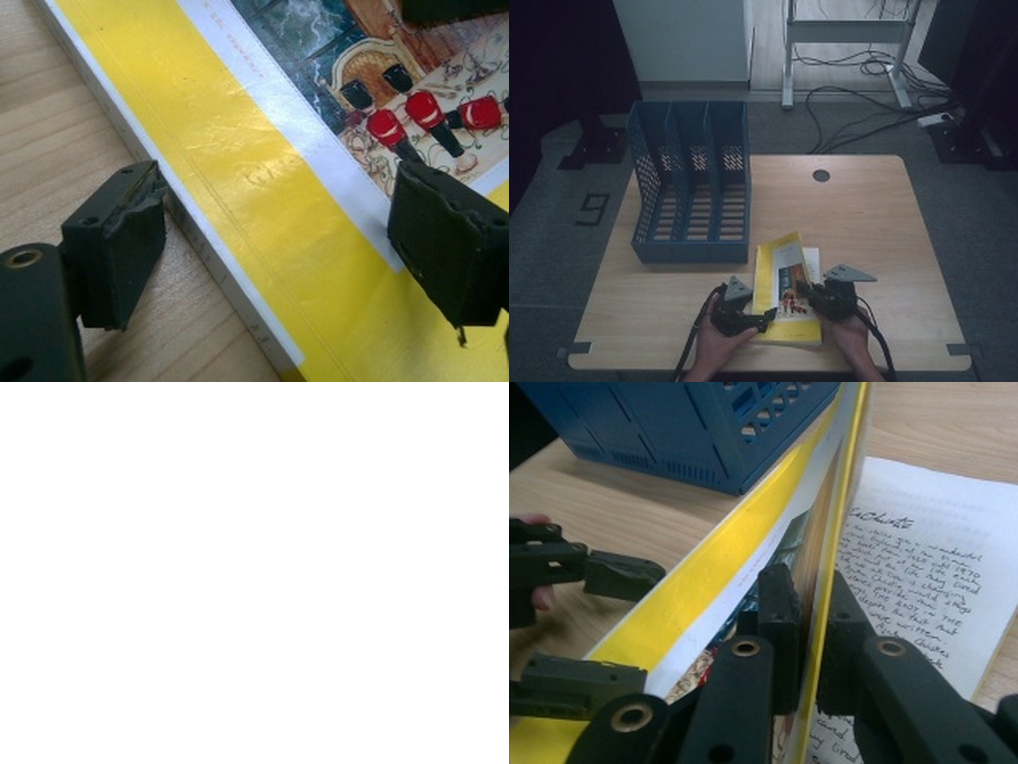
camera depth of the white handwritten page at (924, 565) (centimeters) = 15.7
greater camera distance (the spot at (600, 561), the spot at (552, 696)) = spot at (600, 561)
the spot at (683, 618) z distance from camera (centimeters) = 16.4
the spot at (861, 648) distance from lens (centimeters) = 7.3
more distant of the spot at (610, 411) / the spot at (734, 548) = spot at (610, 411)
